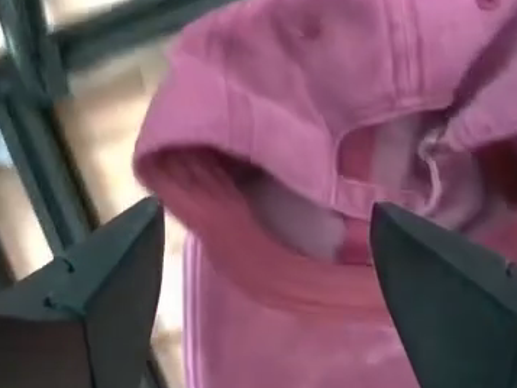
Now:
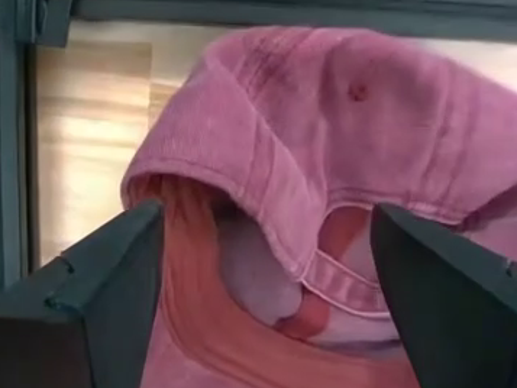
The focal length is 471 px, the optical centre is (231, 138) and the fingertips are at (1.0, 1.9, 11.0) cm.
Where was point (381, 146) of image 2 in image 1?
[347, 66]
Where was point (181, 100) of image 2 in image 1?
[161, 95]
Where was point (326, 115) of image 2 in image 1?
[295, 61]
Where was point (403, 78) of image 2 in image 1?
[340, 3]
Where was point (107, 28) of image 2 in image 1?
[100, 68]
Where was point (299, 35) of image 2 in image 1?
[238, 7]
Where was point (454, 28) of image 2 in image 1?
out of view
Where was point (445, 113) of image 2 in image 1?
[386, 14]
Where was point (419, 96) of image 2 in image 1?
[359, 11]
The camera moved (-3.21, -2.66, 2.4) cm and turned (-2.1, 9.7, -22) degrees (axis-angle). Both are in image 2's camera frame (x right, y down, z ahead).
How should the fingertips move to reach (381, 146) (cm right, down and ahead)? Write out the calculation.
In image 1: (347, 66)
Lens distortion: small
Corrected for the turn = (347, 66) rotated by (2.1, -9.7, 22) degrees = (288, 84)
Shift in x = 288 − 381 = -93 px
Pixels from centre = 288 − 231 = 57 px
Depth = (focal length × move right − pixels from centre × move ahead) ÷ shift = (471 × (-3.21) − 57 × 2.4) ÷ (-93) = (-1511.91 − 136.8) ÷ (-93) = -1648.71 ÷ (-93) = 17.7 cm
Right of the camera = (x − centre x) × depth ÷ focal length = (381 − 231) × 17.7 ÷ 471 = 5.6 cm
Down from the camera = (y − centre y) × depth ÷ focal length = (146 − 138) × 17.7 ÷ 471 = 0.3 cm
From the fingertips = (right, down, depth) − fingertips = (5.6, 0.3, 17.7) − (1.0, 1.9, 11.0) = (4.6, -1.6, 6.7) cm
Between the fingers? no
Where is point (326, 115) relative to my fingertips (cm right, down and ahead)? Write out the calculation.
In image 1: (295, 61)
Lens distortion: small
Corrected for the turn = (295, 61) rotated by (2.1, -9.7, 22) degrees = (244, 59)
Shift in x = 244 − 326 = -82 px
Pixels from centre = 244 − 231 = 13 px
Depth = (focal length × move right − pixels from centre × move ahead) ÷ shift = (471 × (-3.21) − 13 × 2.4) ÷ (-82) = (-1511.91 − 31.2) ÷ (-82) = -1543.11 ÷ (-82) = 18.8 cm
Right of the camera = (x − centre x) × depth ÷ focal length = (326 − 231) × 18.8 ÷ 471 = 3.8 cm
Down from the camera = (y − centre y) × depth ÷ focal length = (115 − 138) × 18.8 ÷ 471 = -0.9 cm
From the fingertips = (right, down, depth) − fingertips = (3.8, -0.9, 18.8) − (1.0, 1.9, 11.0) = (2.8, -2.8, 7.8) cm
Between the fingers? no
